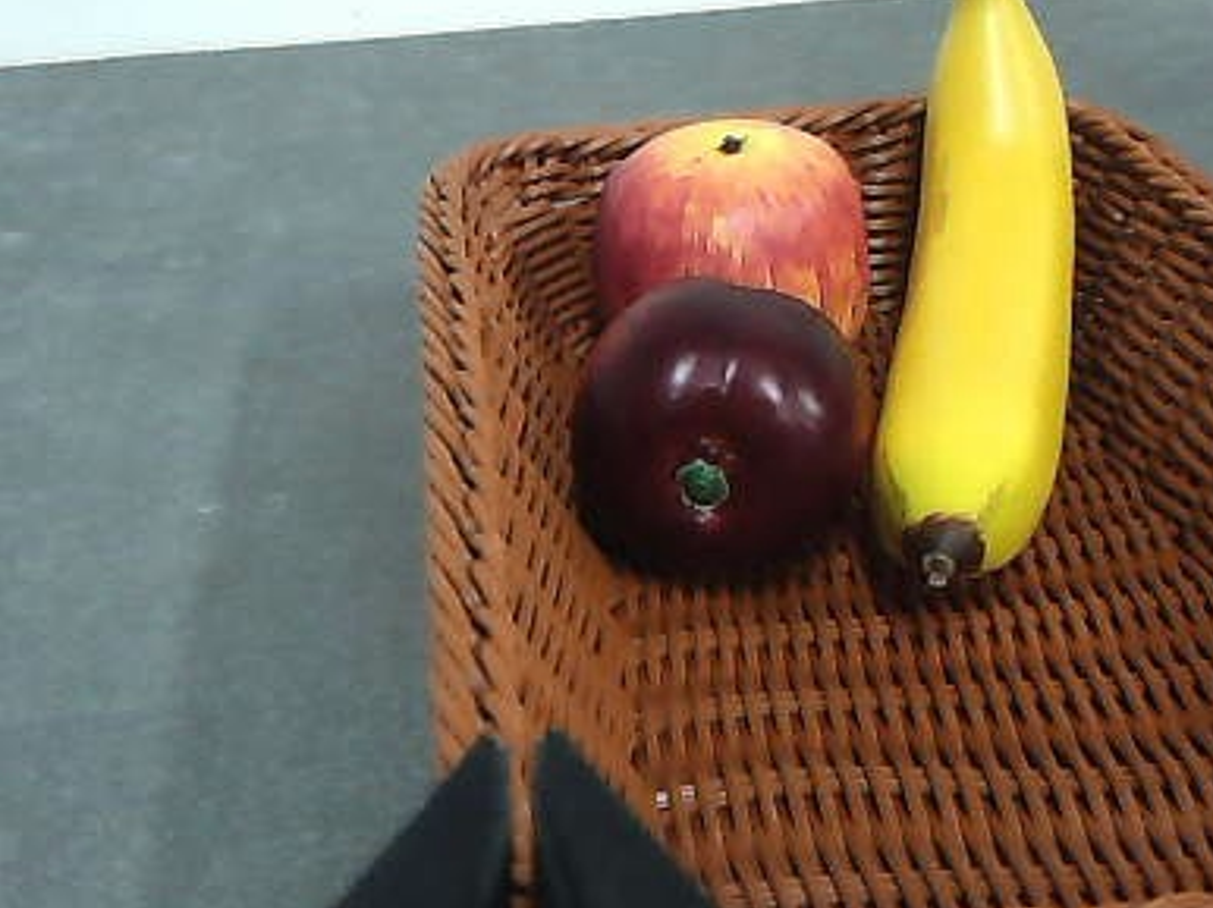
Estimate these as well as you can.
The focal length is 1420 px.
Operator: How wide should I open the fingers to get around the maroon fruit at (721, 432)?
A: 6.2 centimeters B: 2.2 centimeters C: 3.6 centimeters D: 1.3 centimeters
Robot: A: 6.2 centimeters
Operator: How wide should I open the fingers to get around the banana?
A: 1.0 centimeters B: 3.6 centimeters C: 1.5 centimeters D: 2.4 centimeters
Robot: B: 3.6 centimeters
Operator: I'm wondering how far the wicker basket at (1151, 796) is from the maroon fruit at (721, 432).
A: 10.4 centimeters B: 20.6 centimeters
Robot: A: 10.4 centimeters
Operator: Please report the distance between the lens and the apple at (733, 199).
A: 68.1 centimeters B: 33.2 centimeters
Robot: B: 33.2 centimeters
